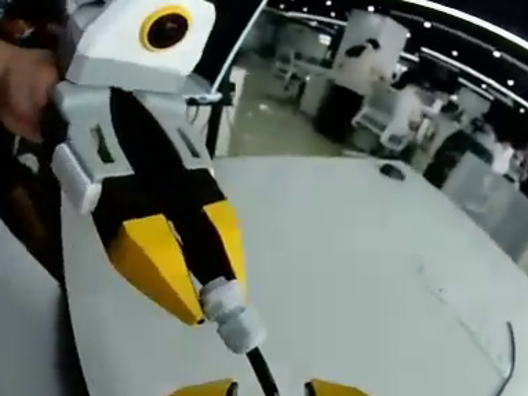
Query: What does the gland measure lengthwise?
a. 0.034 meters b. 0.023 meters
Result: a
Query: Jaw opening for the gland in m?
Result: 0.017 meters.
